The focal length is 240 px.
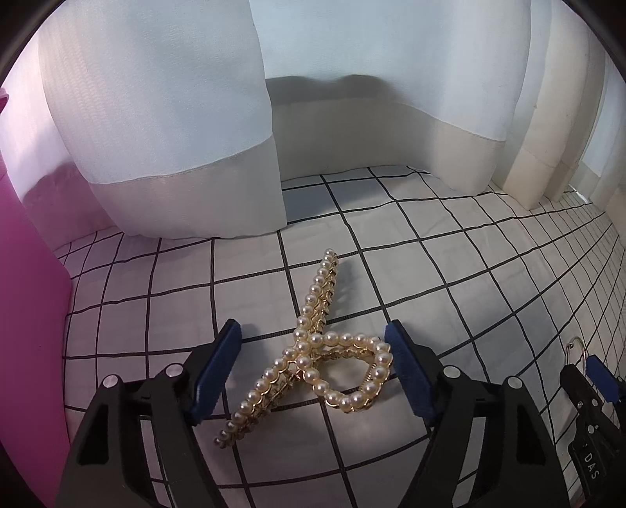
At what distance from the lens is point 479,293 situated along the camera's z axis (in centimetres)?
13.5

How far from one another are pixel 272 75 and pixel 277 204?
0.102m

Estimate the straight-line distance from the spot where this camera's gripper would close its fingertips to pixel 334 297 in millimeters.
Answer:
19

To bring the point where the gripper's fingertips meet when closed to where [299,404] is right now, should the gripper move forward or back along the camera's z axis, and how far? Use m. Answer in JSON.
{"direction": "back", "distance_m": 0.030}

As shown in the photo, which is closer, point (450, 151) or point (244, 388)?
point (244, 388)

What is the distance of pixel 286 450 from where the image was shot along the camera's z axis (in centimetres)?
8.7

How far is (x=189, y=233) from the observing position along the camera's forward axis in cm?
15.3

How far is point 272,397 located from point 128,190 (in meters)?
0.143

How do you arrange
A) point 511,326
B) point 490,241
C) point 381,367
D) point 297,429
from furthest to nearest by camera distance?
1. point 490,241
2. point 511,326
3. point 297,429
4. point 381,367

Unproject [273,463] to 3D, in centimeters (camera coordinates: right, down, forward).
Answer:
(-1.9, 9.6, 8.2)

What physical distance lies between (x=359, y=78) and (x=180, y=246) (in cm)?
19.4

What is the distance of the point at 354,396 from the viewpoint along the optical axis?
2.83 inches

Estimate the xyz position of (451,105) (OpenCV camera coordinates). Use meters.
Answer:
(0.106, -0.120, 0.133)

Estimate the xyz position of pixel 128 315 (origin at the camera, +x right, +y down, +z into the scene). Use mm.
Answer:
(-123, 37, 122)

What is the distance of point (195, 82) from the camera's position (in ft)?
0.229

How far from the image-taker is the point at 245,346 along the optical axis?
118 mm

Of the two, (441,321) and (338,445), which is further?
(441,321)

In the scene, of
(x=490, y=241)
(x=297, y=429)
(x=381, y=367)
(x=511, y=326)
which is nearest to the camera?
(x=381, y=367)

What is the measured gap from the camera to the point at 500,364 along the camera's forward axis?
0.345 feet

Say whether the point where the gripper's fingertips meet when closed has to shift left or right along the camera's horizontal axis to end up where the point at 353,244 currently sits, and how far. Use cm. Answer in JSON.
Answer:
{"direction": "right", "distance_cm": 2.6}

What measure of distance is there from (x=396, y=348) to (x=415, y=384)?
2.4cm

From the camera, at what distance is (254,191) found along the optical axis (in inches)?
5.20

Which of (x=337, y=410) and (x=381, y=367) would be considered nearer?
(x=381, y=367)

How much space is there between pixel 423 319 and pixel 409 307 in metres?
0.011

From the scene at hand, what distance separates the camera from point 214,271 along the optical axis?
0.473 ft

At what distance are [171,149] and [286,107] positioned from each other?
10.6 cm

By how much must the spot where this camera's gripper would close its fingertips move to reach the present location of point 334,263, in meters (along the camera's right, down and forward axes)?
(0.012, -0.033, 0.002)
